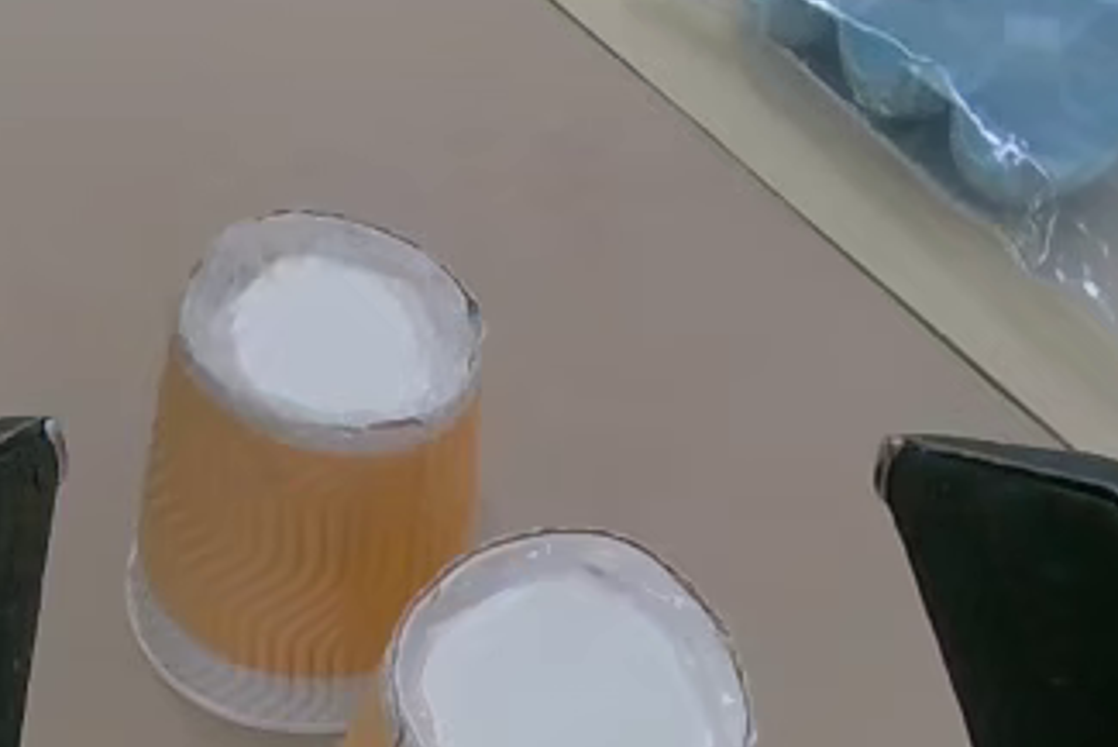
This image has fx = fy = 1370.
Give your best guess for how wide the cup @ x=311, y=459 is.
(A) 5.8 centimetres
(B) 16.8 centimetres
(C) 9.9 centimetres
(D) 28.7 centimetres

(A)

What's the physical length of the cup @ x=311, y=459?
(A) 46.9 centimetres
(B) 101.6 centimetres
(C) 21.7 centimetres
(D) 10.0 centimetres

(D)

